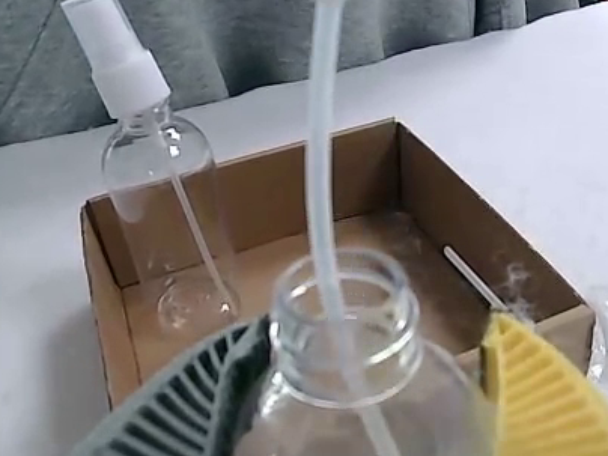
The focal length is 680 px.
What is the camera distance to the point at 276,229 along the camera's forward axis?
0.38 m

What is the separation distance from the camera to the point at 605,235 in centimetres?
33.4

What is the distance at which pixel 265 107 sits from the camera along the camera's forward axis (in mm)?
511

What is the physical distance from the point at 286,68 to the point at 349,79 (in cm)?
5.2

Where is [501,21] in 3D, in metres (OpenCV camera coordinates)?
(0.161, -0.168, 0.541)

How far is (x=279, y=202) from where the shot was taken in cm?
37.2

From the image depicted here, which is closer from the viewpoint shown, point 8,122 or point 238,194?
point 238,194

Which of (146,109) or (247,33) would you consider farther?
(247,33)

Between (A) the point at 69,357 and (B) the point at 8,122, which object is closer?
(A) the point at 69,357

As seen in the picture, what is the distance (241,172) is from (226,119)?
161 mm

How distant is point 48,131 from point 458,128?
0.30 metres

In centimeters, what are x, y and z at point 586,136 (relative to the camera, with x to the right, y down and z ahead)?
(17.1, -5.6, 40.2)

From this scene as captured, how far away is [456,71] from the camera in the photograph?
49.5 cm

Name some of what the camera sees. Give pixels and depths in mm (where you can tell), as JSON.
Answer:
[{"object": "capped bottle", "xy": [152, 154]}, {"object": "open-necked clear bottle", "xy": [348, 360]}, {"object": "thin dip tube", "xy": [327, 110]}, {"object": "cardboard box", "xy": [473, 215], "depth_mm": 306}]

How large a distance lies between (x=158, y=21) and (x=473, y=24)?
0.822 ft

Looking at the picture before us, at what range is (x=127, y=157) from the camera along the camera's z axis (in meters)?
0.28

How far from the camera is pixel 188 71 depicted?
52.1 cm

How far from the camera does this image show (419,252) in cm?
36.1
